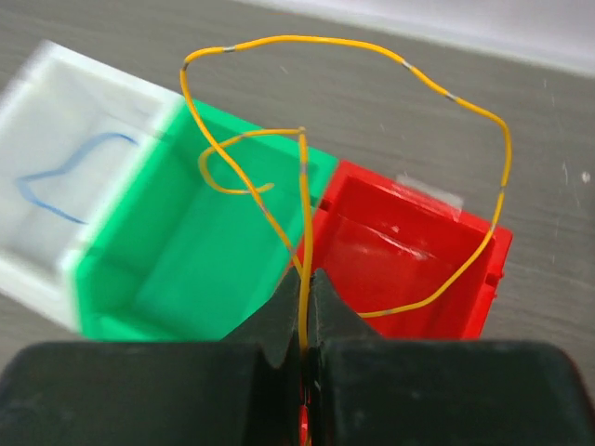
Estimate how far from the lens the red bin at column 445, row 316 is. (Unit: centimeters)
Answer: About 27.7 centimetres.
Assess if the point at column 167, row 185 is at a larger distance from the camera than the point at column 15, row 246.
Answer: No.
Which is nearer in depth, the point at column 583, row 244 or the point at column 415, row 401?
Answer: The point at column 415, row 401.
